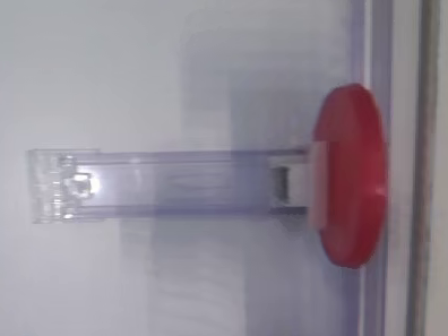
Operator: How much length does the tomato slice seen at (351, 176) have, in cm?
Robot: 7.8 centimeters
Operator: Looking at this photo, what's the depth of the tomato slice seen at (351, 176), in cm?
Robot: 22.5 centimeters
